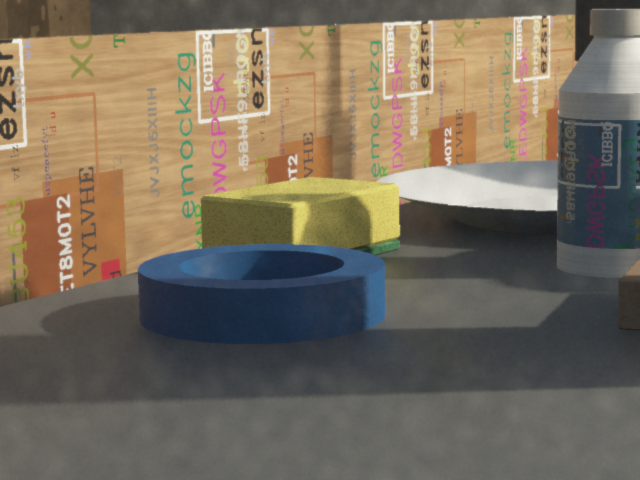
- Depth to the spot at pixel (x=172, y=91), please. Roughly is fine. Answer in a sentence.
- Seen from the camera, the spot at pixel (x=172, y=91) lies at a depth of 137 centimeters.
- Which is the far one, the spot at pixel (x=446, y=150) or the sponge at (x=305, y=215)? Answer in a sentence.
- Out of the spot at pixel (x=446, y=150) and the sponge at (x=305, y=215), the one further from the camera is the spot at pixel (x=446, y=150).
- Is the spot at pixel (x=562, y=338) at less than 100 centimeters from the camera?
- yep
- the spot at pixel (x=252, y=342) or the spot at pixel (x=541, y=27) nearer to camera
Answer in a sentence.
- In this photo, of the spot at pixel (x=252, y=342) and the spot at pixel (x=541, y=27), the one closer to the camera is the spot at pixel (x=252, y=342).
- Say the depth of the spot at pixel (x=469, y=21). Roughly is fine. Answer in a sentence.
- From the lens, the spot at pixel (x=469, y=21) is about 187 centimeters away.
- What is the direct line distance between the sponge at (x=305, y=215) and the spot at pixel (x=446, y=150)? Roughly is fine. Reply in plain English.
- Straight-line distance, the sponge at (x=305, y=215) to the spot at pixel (x=446, y=150): 109 centimeters.
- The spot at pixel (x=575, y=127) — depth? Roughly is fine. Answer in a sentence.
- The camera sees the spot at pixel (x=575, y=127) at a depth of 75 centimeters.
